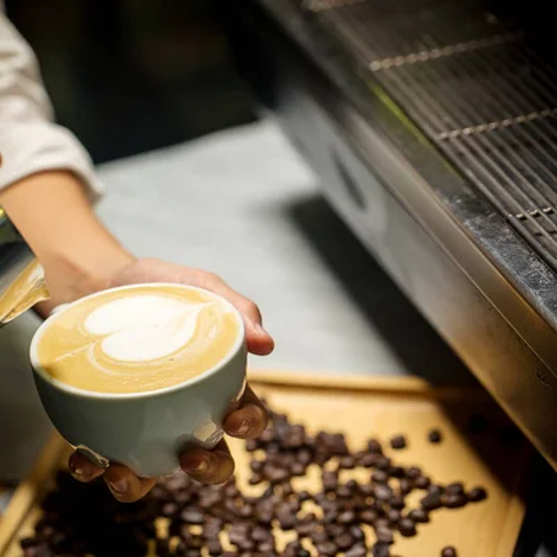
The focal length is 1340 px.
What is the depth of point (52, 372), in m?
0.653
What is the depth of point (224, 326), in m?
0.660
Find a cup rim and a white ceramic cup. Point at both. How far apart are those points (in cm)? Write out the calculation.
Cup rim: pixel (135, 394), depth ≈ 61.9 cm
White ceramic cup: pixel (146, 412), depth ≈ 62.6 cm
Difference in the image plane ≈ 1.0 cm
Depth difference = 62.6 − 61.9 = 0.7 cm
Total distance = √(difference in the image plane² + depth difference²) = √(1.0² + 0.7²) = 1.2 cm
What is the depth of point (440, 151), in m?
0.808
